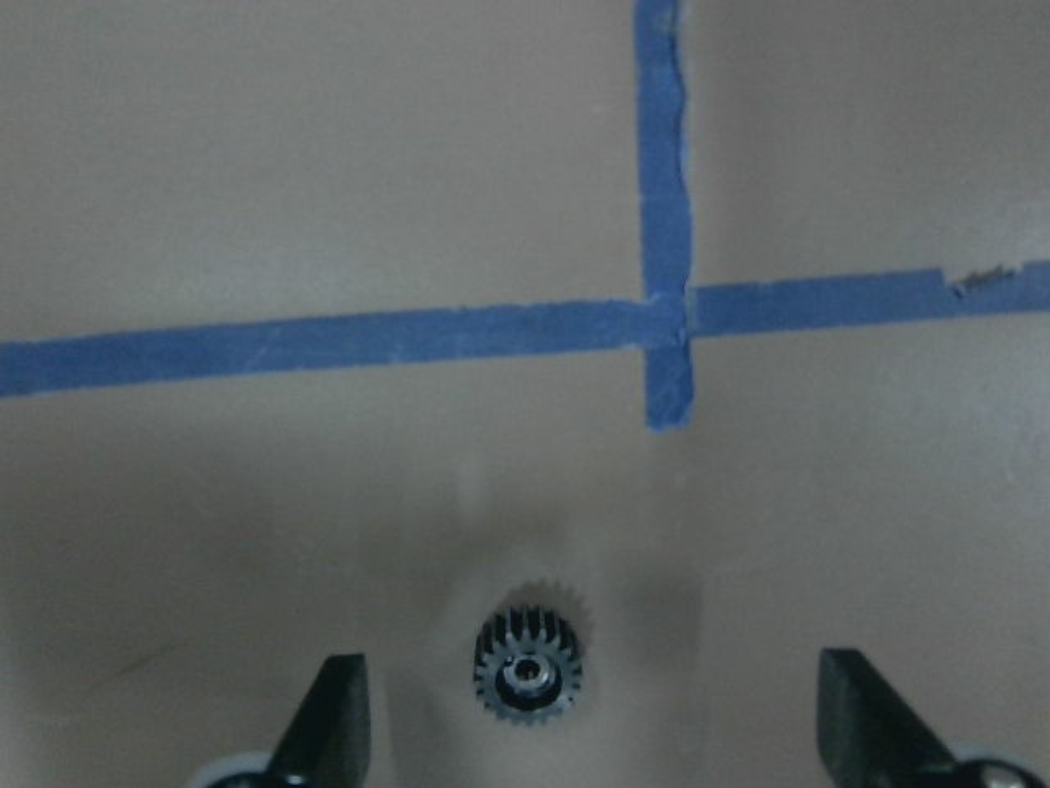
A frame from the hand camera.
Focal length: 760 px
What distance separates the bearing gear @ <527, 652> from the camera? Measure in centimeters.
15.5 cm
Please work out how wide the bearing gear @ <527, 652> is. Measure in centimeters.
2.2 cm
